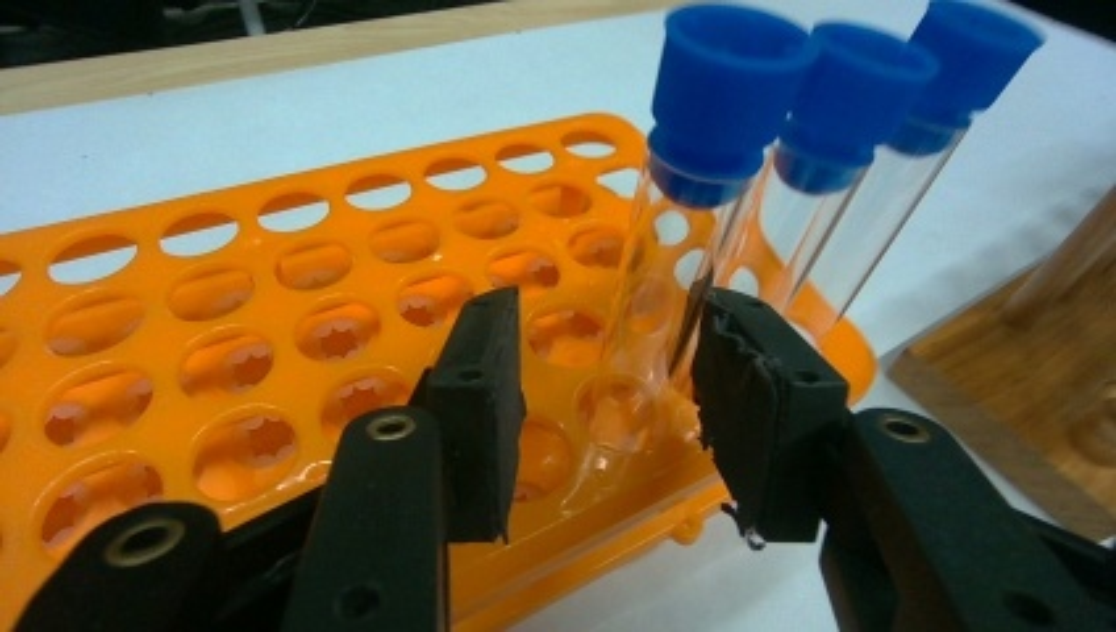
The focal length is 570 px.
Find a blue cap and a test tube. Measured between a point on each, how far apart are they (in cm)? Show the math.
Blue cap: pixel (746, 35), depth: about 6.2 cm
Test tube: pixel (869, 75), depth: about 6.9 cm
Gap in the image plane: about 1.8 cm
Depth gap = 6.9 - 6.2 = 0.7 cm
Straight-line distance = sqrt(gap in the image plane^2 + depth gap^2) = sqrt(1.8^2 + 0.7^2) = 1.9 cm
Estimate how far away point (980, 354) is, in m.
0.181
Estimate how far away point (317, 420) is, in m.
0.111
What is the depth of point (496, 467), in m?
0.076
